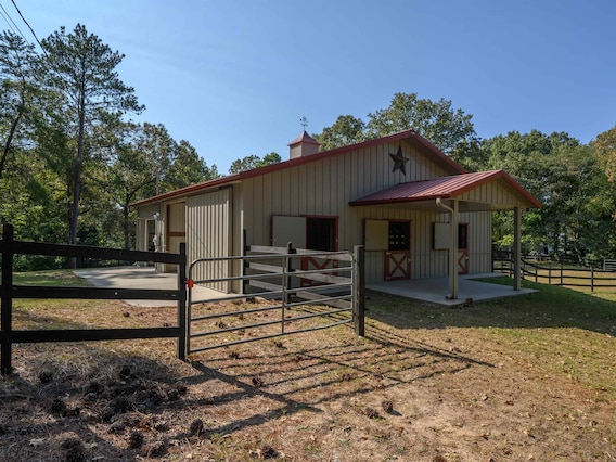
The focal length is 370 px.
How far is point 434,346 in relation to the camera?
5449mm

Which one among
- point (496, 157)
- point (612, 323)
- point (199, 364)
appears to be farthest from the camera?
point (496, 157)

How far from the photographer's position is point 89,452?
247 cm

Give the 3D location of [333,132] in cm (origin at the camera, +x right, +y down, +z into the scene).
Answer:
(271, -1029, 3836)

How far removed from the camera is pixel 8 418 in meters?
2.82

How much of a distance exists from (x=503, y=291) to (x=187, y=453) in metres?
9.92

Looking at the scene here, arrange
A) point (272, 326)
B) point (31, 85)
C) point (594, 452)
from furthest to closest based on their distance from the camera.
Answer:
point (31, 85)
point (272, 326)
point (594, 452)

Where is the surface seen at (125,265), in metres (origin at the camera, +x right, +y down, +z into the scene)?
(-10.03, 1.88, 20.62)

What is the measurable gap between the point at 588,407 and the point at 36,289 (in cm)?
560

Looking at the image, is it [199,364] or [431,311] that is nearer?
[199,364]

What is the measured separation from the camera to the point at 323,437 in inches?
112

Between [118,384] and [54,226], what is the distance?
2583 centimetres

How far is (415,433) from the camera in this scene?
2.96 metres

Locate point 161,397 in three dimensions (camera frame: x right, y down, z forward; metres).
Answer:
(-1.32, 1.49, 3.35)

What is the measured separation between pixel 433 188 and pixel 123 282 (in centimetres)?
959

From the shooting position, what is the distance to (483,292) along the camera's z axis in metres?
9.91

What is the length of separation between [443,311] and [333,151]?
5193 millimetres

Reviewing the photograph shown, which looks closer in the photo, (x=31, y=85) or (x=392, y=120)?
(x=31, y=85)

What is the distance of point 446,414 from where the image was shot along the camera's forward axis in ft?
10.8

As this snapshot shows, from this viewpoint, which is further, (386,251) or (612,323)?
(386,251)

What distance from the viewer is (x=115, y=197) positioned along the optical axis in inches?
1110

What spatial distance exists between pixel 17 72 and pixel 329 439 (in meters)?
21.5

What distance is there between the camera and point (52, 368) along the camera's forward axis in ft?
12.2
